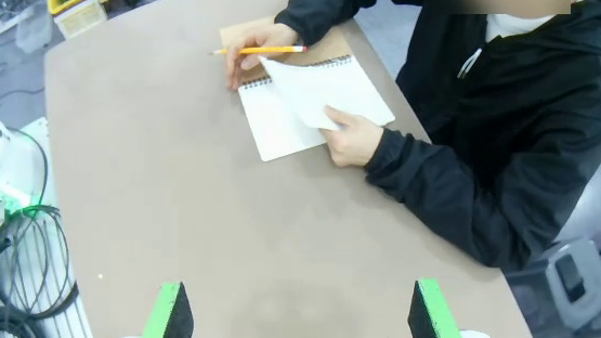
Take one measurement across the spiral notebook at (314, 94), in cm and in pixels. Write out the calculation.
Physical span ≈ 21.1 cm
Endpoints: (247, 116), (368, 78)
Span in the image = √((368 - 247)² + (116 - 78)²) = 127 px
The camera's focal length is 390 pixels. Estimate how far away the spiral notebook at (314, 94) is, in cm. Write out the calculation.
Depth = focal length × physical span / span in the image = 390 × 21.1 / 127 = 64.8 cm
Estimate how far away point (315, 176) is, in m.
0.58
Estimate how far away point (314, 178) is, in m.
0.58
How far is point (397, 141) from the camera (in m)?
0.52
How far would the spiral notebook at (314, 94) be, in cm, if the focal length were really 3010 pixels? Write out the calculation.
Depth = focal length × physical span / span in the image = 3010 × 21.1 / 127 = 500.1 cm
